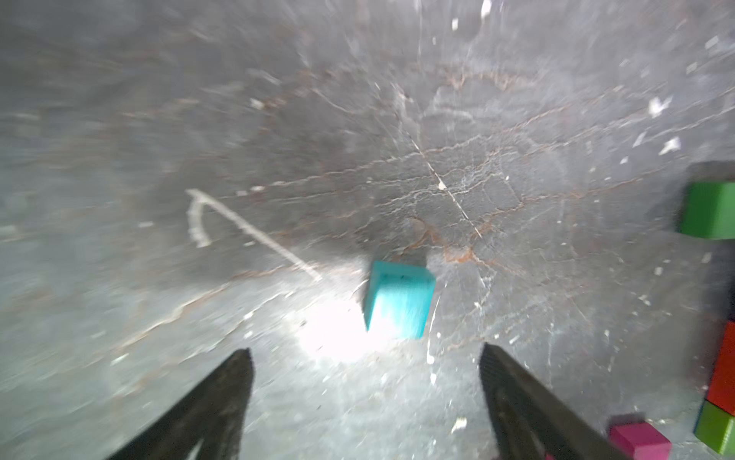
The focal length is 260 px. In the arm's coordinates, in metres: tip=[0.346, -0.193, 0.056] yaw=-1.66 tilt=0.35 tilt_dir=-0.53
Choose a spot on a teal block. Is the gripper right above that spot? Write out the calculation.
Teal block: at (402, 285)
Where the gripper would land: (354, 307)
Error right in the image ≈ 0.021 m
Error up in the image ≈ 0.017 m
Image right, in the arm's axes = (cos(yaw), sin(yaw)) = (cos(-1.66), sin(-1.66)) = (-0.089, -0.996)
Image up, in the arm's axes = (-sin(yaw), cos(yaw)) = (0.996, -0.089)
Move = error right · image right + error up · image up = 0.021 · (-0.089, -0.996) + 0.017 · (0.996, -0.089) = (0.015, -0.022) m
Goal = tip + move = (0.346, -0.193) + (0.015, -0.022) = (0.361, -0.215) m
Distance to move = √(0.015² + (-0.022)²) = 0.027 m
Lined up (within 0.02 m)? 0.027 ≥ 0.02, so no
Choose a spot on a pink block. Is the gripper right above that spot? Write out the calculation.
Pink block: at (639, 439)
Where the gripper would land: (354, 307)
Error right in the image ≈ 0.191 m
Error up in the image ≈ -0.101 m
Image right, in the arm's axes = (cos(yaw), sin(yaw)) = (cos(-1.66), sin(-1.66)) = (-0.089, -0.996)
Image up, in the arm's axes = (-sin(yaw), cos(yaw)) = (0.996, -0.089)
Move = error right · image right + error up · image up = 0.191 · (-0.089, -0.996) + (-0.101) · (0.996, -0.089) = (-0.118, -0.181) m
Goal = tip + move = (0.346, -0.193) + (-0.118, -0.181) = (0.228, -0.374) m
Distance to move = √((-0.118)² + (-0.181)²) = 0.216 m
Lined up (within 0.02 m)? 0.216 ≥ 0.02, so no
